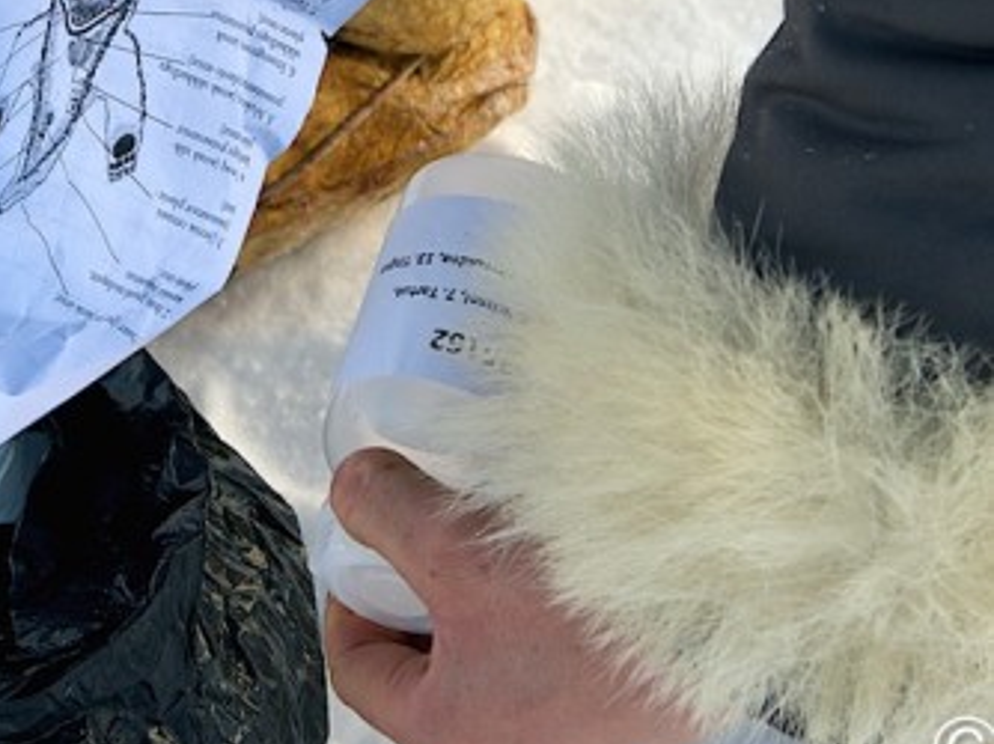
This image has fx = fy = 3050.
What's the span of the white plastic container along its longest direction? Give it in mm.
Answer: I'd put the white plastic container at 140 millimetres.
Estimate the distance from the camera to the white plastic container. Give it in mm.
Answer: That's 905 millimetres.
